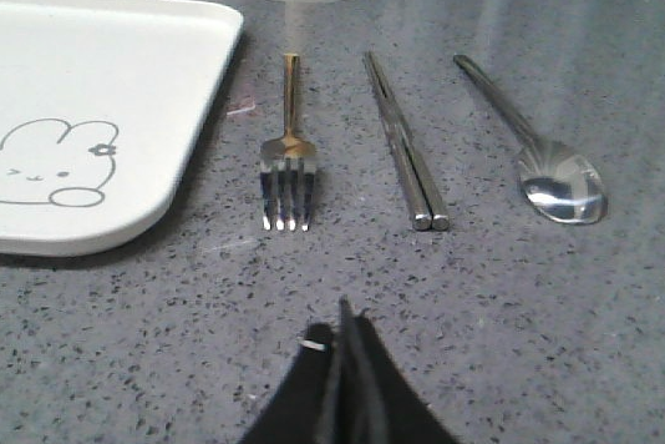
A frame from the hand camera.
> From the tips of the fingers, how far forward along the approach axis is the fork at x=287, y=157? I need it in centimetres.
14.8 cm
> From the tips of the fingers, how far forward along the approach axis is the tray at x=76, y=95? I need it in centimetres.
21.8 cm
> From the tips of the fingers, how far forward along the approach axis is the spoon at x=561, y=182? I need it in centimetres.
15.5 cm
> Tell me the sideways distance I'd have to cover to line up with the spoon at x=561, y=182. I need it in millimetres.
right: 95 mm
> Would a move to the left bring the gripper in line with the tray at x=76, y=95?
yes
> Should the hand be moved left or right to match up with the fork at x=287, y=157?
left
